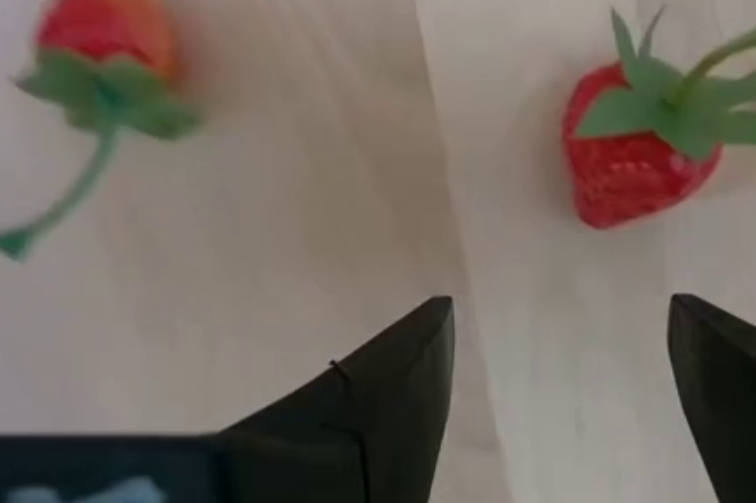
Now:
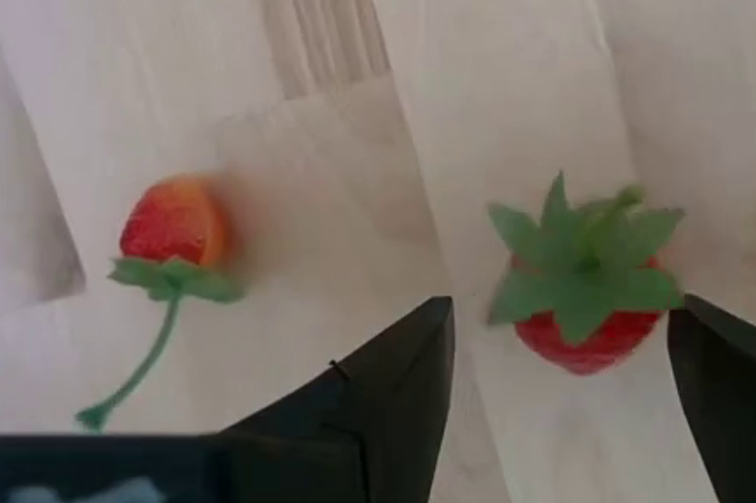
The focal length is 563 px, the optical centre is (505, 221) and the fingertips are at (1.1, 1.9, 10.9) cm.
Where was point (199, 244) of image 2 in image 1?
[148, 51]
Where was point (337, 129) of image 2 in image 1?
out of view
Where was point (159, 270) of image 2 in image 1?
[96, 74]
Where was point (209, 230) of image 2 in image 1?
[159, 40]
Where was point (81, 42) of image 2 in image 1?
out of view
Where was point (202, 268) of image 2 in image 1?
[157, 78]
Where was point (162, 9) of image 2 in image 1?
out of view
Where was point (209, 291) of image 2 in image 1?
[156, 118]
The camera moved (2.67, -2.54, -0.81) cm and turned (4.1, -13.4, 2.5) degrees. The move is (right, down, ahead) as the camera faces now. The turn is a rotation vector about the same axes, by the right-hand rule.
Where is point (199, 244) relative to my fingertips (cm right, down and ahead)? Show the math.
Match in image 1: (148, 51)
Lens distortion: small
Without the rotation = (148, 51) rotated by (-4.1, 13.4, -2.5) degrees = (310, 121)
Shift in y = 121 − 244 = -123 px
Pixels from centre = 121 − 221 = -100 px
Depth = (focal length × move down − pixels from centre × move ahead) ÷ shift = (563 × (-2.54) − (-100) × (-0.81)) ÷ (-123) = (-1430.02 − 81) ÷ (-123) = -1511.02 ÷ (-123) = 12.3 cm
Right of the camera = (x − centre x) × depth ÷ focal length = (199 − 505) × 12.3 ÷ 563 = -6.7 cm
Down from the camera = (y − centre y) × depth ÷ focal length = (244 − 221) × 12.3 ÷ 563 = 0.5 cm
From the fingertips = (right, down, depth) − fingertips = (-6.7, 0.5, 12.3) − (1.1, 1.9, 10.9) = (-7.8, -1.4, 1.4) cm
Would the fingertips close on that exact spot? no
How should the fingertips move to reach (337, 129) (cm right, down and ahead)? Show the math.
Match in image 1: out of view, so can't triangulate
Depth by eye ≈ 12.9 cm
Right of the camera = (x − centre x) × depth ÷ focal length = (337 − 505) × 12.9 ÷ 563 = -3.8 cm
Down from the camera = (y − centre y) × depth ÷ focal length = (129 − 221) × 12.9 ÷ 563 = -2.1 cm
From the fingertips = (right, down, depth) − fingertips = (-3.8, -2.1, 12.9) − (1.1, 1.9, 10.9) = (-4.9, -4.0, 2.0) cm
Would the fingertips close on that exact spot? no
